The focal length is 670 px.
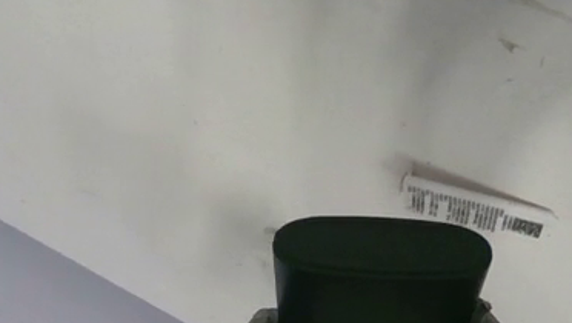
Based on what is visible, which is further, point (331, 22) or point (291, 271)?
point (331, 22)

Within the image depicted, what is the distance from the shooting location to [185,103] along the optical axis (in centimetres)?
29.7

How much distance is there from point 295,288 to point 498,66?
0.097 metres

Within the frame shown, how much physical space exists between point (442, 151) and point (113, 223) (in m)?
0.351

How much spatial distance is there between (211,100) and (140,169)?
125mm

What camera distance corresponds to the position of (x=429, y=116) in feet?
0.709

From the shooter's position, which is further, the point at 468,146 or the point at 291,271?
the point at 468,146

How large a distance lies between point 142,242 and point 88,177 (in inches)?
3.25

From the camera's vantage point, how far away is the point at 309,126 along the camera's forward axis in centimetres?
26.0

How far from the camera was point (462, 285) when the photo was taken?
0.118 m

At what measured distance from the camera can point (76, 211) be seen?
54.3 cm

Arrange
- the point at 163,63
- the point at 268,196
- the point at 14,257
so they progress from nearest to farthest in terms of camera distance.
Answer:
the point at 163,63 < the point at 268,196 < the point at 14,257

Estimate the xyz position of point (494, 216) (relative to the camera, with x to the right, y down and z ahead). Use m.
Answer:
(0.076, 0.020, 0.235)

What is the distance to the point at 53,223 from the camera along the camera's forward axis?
626 mm

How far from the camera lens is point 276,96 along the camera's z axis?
0.255m

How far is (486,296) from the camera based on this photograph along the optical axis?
0.298 metres

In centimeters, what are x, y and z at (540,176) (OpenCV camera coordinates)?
(8.3, 0.4, 20.9)

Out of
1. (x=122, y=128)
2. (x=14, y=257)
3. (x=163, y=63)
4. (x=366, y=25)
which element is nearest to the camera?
(x=366, y=25)

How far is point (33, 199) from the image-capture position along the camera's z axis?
1.898ft

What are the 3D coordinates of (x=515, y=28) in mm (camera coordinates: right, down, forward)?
(59, -34, 169)

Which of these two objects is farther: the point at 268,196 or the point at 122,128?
the point at 122,128

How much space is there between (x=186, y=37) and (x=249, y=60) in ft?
0.086

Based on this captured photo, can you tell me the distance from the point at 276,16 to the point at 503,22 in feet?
0.250
